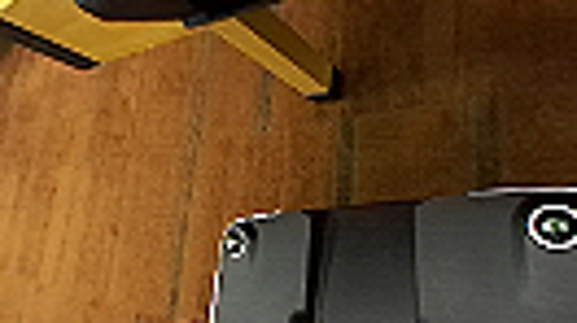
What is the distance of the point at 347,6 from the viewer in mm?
1160

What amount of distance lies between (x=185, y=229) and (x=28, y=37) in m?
0.957

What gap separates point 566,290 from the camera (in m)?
0.474

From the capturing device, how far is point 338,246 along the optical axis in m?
0.713

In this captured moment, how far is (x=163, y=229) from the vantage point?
145.0 centimetres

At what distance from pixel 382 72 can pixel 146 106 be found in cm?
114.2

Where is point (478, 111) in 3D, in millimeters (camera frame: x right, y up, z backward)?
(405, 107, -872)

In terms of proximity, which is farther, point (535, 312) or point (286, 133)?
point (286, 133)

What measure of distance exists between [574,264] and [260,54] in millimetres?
653

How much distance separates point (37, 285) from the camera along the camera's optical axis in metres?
2.042

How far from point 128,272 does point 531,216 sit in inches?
56.30

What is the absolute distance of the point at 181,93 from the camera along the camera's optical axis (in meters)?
1.602

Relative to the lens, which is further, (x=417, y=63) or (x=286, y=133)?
(x=286, y=133)

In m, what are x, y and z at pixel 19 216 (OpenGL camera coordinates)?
(-1.741, -0.355, -2.453)

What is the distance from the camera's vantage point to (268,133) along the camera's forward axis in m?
1.228

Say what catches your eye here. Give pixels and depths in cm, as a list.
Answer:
- yellow table leg [277, 54]: 85.6 cm

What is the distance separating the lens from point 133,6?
30.8 centimetres

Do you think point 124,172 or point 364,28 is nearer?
point 364,28
